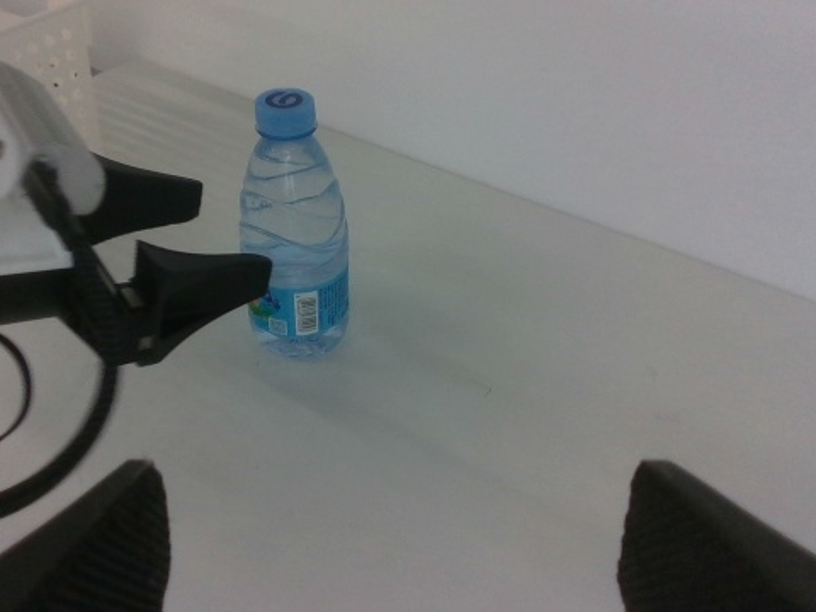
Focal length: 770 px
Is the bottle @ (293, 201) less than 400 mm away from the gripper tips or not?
Yes
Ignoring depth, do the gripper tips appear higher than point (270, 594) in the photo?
Yes
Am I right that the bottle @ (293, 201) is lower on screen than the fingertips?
No
